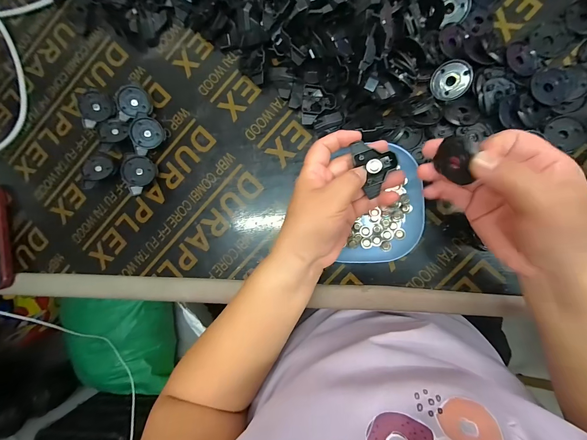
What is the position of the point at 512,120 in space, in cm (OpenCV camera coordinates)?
(24.8, -11.3, 30.1)

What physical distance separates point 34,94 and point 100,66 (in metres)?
0.125

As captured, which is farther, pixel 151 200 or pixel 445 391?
pixel 151 200

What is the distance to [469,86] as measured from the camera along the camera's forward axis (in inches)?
12.29

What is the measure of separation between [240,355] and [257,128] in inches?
11.16

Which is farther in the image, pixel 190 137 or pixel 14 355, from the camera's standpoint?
pixel 14 355

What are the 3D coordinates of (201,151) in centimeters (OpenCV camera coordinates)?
(-13.2, -9.9, 38.3)

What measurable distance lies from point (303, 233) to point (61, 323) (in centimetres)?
123.5

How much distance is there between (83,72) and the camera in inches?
16.35

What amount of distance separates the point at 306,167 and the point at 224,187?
158mm

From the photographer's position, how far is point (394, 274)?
33.8 centimetres

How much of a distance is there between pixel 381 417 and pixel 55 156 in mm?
553

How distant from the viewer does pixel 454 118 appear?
31.5 centimetres

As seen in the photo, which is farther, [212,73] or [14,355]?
[14,355]

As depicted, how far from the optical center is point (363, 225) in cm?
34.1

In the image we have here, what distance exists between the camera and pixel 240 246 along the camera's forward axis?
1.217 ft

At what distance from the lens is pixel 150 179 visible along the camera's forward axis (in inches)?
15.11

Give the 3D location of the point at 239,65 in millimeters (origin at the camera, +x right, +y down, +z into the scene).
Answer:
(-75, -215, 372)

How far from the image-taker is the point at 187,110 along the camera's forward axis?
0.388 meters

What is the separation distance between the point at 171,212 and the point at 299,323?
0.246m

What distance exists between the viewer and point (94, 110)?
0.389 m

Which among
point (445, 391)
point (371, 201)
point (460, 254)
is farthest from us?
point (460, 254)

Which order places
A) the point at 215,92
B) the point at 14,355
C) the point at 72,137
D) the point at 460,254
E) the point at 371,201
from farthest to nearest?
1. the point at 14,355
2. the point at 72,137
3. the point at 215,92
4. the point at 460,254
5. the point at 371,201
